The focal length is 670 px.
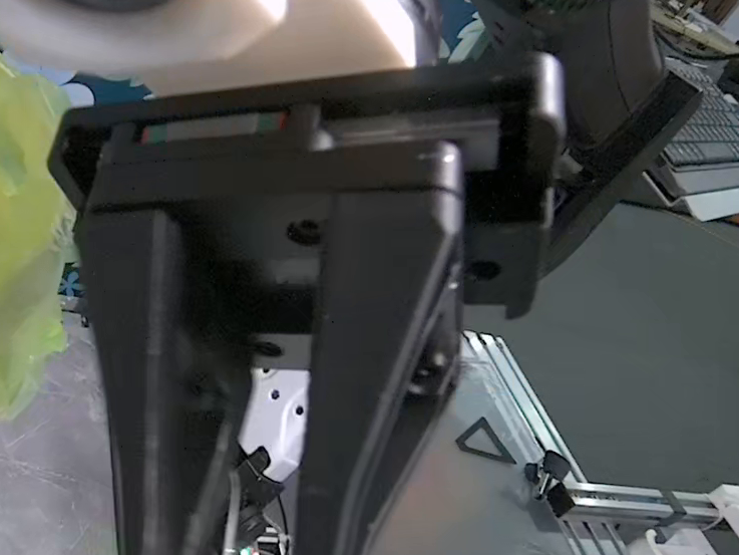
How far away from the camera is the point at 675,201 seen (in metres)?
0.636

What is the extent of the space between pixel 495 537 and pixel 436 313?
66.5cm

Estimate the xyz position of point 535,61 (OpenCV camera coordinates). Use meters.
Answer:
(0.027, -0.035, 0.134)

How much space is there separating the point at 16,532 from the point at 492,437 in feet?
1.916

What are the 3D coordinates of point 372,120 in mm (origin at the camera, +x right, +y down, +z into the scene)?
(-1, -27, 133)

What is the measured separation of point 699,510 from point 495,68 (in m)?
0.943

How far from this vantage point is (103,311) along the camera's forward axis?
0.125 m

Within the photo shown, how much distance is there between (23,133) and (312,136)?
240 millimetres

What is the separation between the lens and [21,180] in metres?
0.304

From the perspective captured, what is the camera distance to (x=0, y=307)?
220mm

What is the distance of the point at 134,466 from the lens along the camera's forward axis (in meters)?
0.123

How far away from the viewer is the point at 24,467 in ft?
1.620

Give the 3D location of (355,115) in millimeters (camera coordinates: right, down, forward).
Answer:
(-4, -28, 133)

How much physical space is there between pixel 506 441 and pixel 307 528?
31.17 inches

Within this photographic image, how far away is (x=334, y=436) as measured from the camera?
11.9 centimetres

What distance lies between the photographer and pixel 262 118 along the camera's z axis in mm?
131

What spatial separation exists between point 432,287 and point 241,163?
0.132 ft

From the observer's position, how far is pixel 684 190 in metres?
0.638
